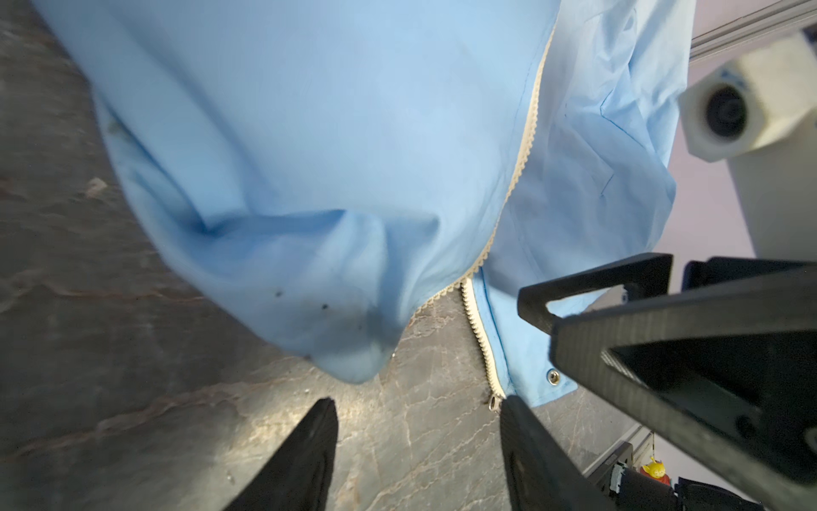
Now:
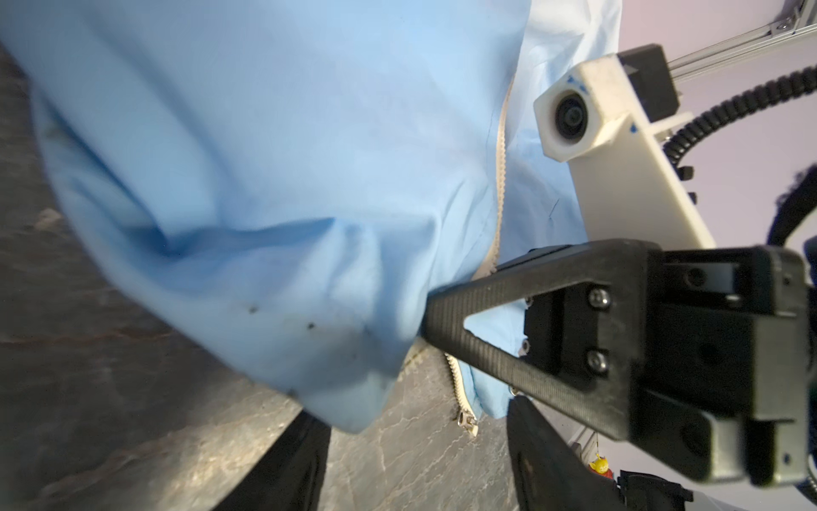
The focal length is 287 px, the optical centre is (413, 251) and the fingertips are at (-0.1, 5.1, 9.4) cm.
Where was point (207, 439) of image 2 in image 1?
[238, 396]
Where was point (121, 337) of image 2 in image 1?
[161, 297]
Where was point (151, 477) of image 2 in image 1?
[189, 425]
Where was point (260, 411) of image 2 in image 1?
[287, 375]
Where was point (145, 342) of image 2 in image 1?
[180, 303]
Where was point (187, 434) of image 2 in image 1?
[220, 389]
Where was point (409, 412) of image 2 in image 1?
[436, 391]
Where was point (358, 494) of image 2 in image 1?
[382, 464]
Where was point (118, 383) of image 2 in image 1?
[159, 338]
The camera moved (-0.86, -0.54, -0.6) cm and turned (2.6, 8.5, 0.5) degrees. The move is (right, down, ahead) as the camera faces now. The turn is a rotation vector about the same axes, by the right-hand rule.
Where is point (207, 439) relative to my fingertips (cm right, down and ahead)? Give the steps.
Same point in image 1: (238, 396)
Lens distortion: small
Without the rotation = (238, 396) rotated by (-2.6, -8.5, -0.5) degrees = (169, 433)
Shift in x = 169 - 207 = -38 px
Pixels from centre = 169 - 413 = -244 px
Depth = (focal length · move right - pixels from centre · move ahead) / shift = (287 · (-0.86) - (-244) · (-0.6)) / (-38) = (-246.82 - 146.4) / (-38) = -393.22 / (-38) = 10.3 cm
Right of the camera ≈ -7.4 cm
Down from the camera ≈ 6.3 cm
From the fingertips = (right, down, depth) - fingertips = (-7.4, 6.3, 10.3) - (-0.1, 5.1, 9.4) = (-7.3, 1.2, 0.9) cm
Between the fingers? no
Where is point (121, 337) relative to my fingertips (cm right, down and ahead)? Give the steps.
Same point in image 1: (161, 297)
Lens distortion: small
Without the rotation = (161, 297) rotated by (-2.6, -8.5, -0.5) degrees = (71, 322)
Shift in x = 71 - 121 = -50 px
Pixels from centre = 71 - 413 = -342 px
Depth = (focal length · move right - pixels from centre · move ahead) / shift = (287 · (-0.86) - (-342) · (-0.6)) / (-50) = (-246.82 - 205.2) / (-50) = -452.02 / (-50) = 9.0 cm
Right of the camera ≈ -9.2 cm
Down from the camera ≈ 2.5 cm
From the fingertips = (right, down, depth) - fingertips = (-9.2, 2.5, 9.0) - (-0.1, 5.1, 9.4) = (-9.1, -2.6, -0.4) cm
Between the fingers? no
